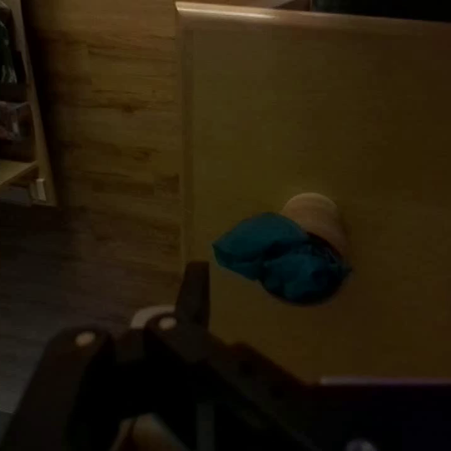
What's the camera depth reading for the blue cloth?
48.9 centimetres.
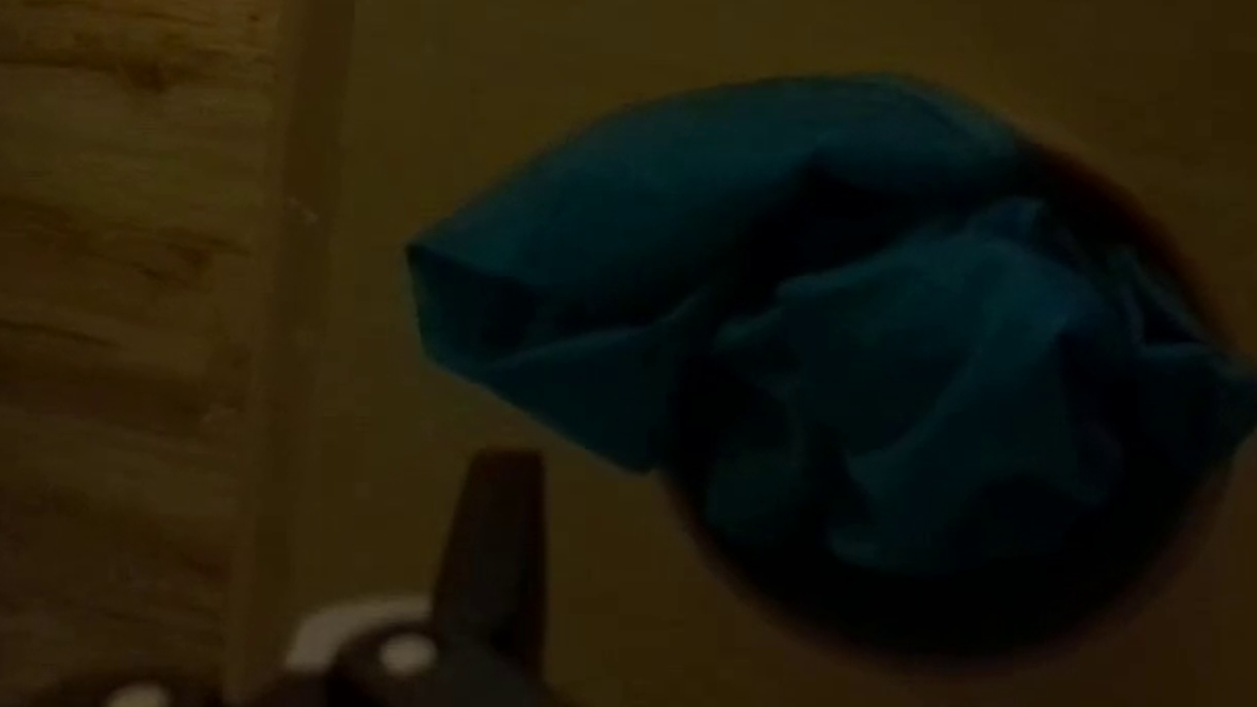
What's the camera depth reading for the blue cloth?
25.5 centimetres.
